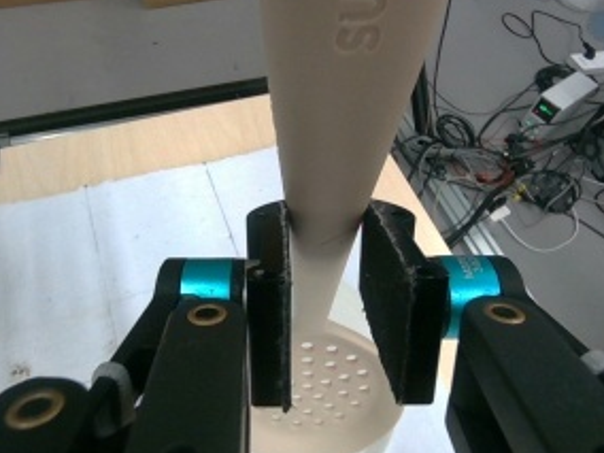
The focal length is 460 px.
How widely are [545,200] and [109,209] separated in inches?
50.99

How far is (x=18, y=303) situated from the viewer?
1.314 ft

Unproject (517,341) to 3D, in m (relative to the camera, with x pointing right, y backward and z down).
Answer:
(0.028, -0.062, 0.015)

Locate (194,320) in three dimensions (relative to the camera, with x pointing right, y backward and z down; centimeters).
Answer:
(-1.5, -6.6, 1.3)

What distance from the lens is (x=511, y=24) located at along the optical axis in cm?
190.9

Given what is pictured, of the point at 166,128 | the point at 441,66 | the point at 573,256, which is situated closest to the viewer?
the point at 166,128

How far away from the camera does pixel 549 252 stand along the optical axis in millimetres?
1320

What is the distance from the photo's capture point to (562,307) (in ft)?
4.05

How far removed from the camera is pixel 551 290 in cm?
125.6

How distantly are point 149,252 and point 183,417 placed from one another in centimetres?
41.8

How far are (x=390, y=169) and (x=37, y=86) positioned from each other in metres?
1.33

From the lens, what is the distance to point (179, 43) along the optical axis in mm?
1595

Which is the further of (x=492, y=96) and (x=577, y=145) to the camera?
(x=492, y=96)

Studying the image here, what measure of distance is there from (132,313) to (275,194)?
0.19m

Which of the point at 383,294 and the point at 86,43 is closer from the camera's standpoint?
the point at 383,294

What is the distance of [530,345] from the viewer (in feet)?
0.20

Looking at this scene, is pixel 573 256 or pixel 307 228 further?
pixel 573 256

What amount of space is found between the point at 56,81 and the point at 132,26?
0.36 meters

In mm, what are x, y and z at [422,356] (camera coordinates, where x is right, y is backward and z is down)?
(20, -80, 22)

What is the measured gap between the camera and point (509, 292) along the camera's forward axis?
78mm

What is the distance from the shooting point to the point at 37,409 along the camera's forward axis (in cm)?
5.1

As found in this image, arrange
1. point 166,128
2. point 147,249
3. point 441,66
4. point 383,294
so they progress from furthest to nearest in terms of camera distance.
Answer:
1. point 441,66
2. point 166,128
3. point 147,249
4. point 383,294

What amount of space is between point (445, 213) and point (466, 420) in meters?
1.34
